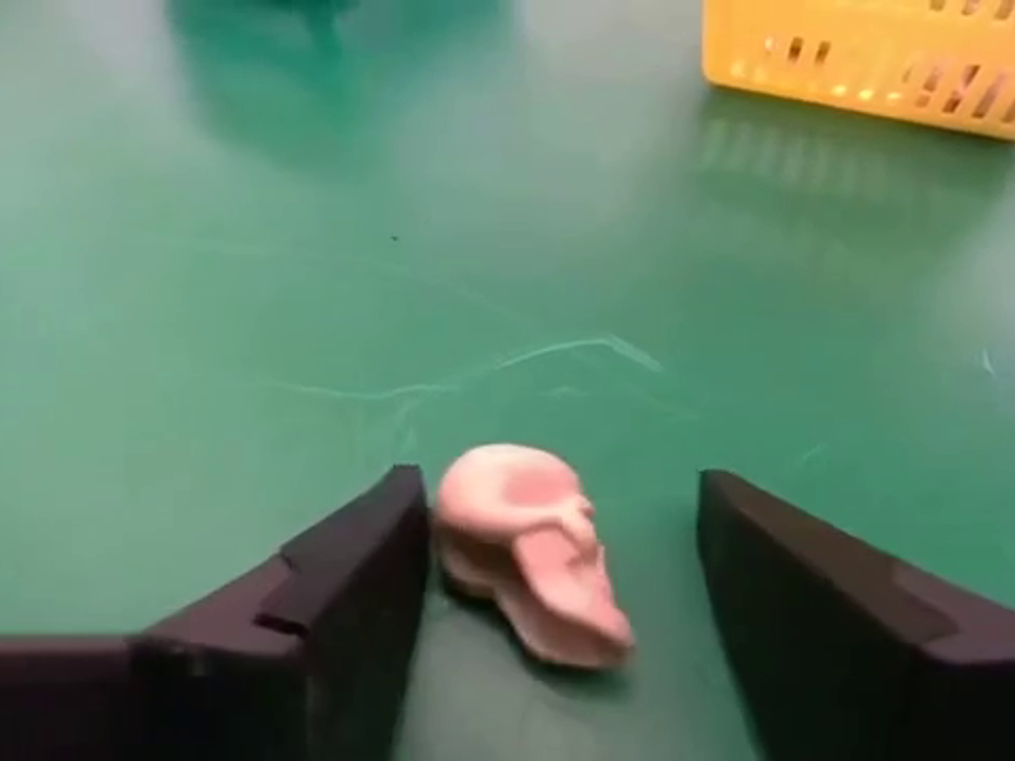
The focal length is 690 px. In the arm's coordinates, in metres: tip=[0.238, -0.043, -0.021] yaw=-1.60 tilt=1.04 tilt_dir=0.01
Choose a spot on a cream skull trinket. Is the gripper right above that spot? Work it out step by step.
Cream skull trinket: at (529, 552)
Where the gripper would land: (568, 499)
Gap right in the image ~ -0.007 m
Gap up in the image ~ -0.015 m
Image right, in the arm's axes = (cos(yaw), sin(yaw)) = (cos(-1.60), sin(-1.60)) = (-0.029, -1.000)
Image up, in the arm's axes = (-sin(yaw), cos(yaw)) = (1.000, -0.029)
Move = gap right * image right + gap up * image up = -0.007 * (-0.029, -1.000) + (-0.015) * (1.000, -0.029) = (-0.015, 0.007) m
Goal = tip + move = (0.238, -0.043) + (-0.015, 0.007) = (0.223, -0.036) m
Length of the move = sqrt((-0.015)**2 + 0.007**2) = 0.017 m
Lined up (within 0.02 m)? 0.017 < 0.02, so yes
